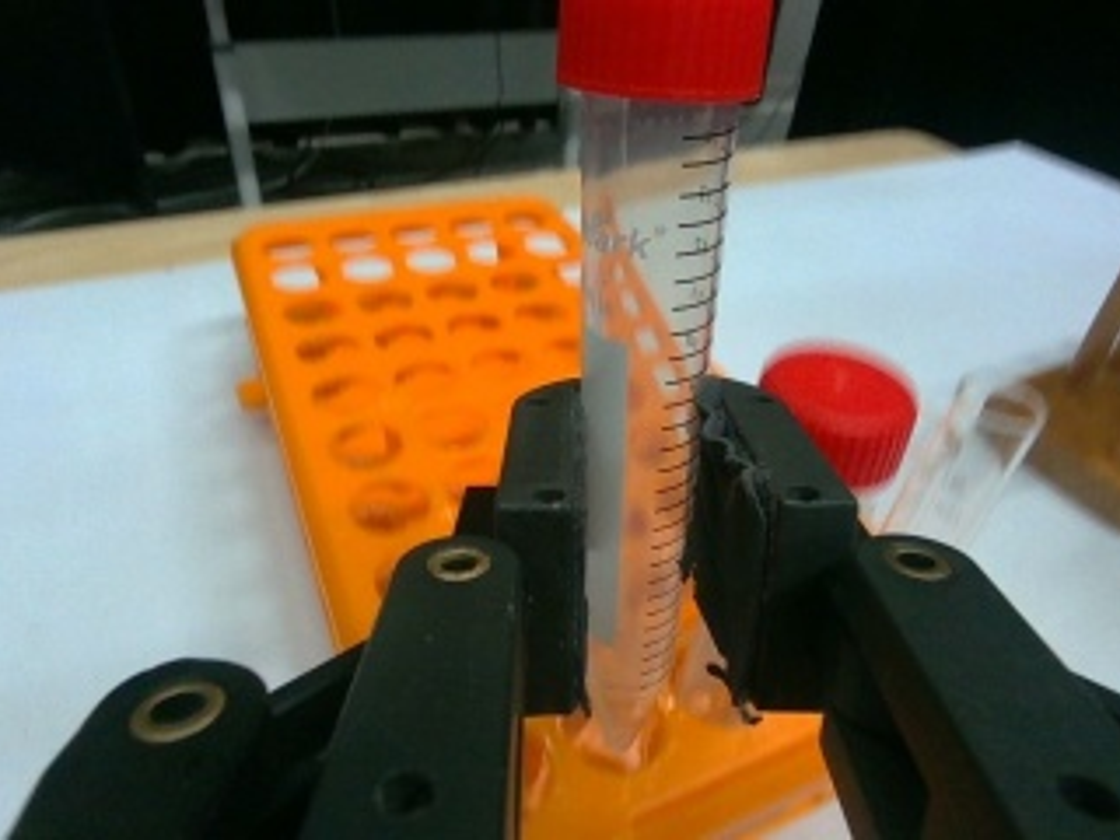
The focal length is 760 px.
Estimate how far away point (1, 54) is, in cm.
139.3
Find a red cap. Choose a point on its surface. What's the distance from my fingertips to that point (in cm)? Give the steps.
Where the fingertips would meet: pixel (635, 471), depth ~ 11.4 cm
Red cap: pixel (677, 50), depth ~ 6.3 cm
Forward = object depth - fingertip depth = 6.3 - 11.4 = -5.1 cm
Right of the fingertips ~ -0.1 cm
Down from the fingertips ~ -3.8 cm
Distance = sqrt(forward**2 + right**2 + down**2) = sqrt((-5.1)**2 + (-0.1)**2 + (-3.8)**2) = 6.4 cm
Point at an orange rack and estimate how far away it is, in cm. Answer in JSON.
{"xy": [414, 306], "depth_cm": 24.5}
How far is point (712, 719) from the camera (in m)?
0.140
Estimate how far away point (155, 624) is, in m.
0.201
